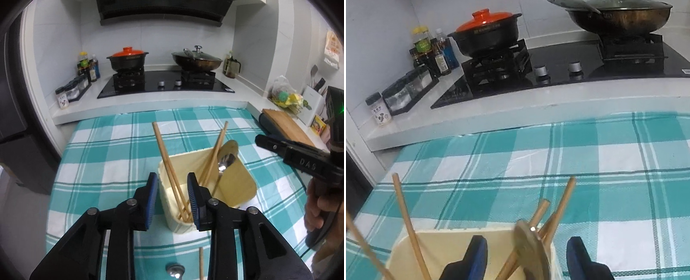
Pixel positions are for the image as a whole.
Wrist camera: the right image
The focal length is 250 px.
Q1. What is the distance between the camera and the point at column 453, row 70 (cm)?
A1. 102 cm

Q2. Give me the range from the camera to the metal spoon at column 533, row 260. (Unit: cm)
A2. 15 cm

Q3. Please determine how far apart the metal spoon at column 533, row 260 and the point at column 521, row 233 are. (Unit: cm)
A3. 2 cm

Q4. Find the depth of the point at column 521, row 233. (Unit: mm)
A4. 158 mm

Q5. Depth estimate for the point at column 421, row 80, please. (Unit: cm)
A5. 85 cm

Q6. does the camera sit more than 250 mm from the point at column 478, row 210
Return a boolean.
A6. true

